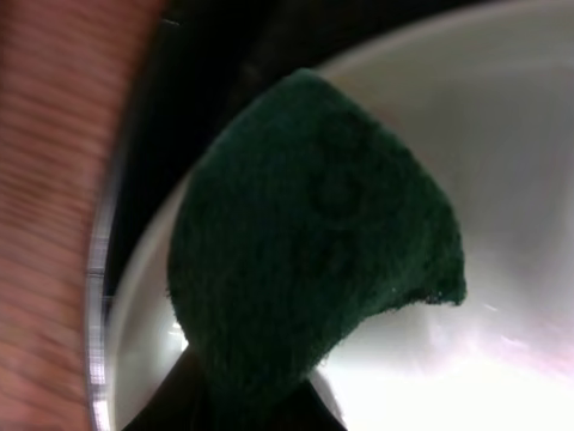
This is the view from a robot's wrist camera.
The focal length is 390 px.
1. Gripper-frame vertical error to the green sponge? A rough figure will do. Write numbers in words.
Up by thirty-eight millimetres.
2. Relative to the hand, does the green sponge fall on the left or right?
Right.
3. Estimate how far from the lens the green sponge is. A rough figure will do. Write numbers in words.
Sixty-eight millimetres.
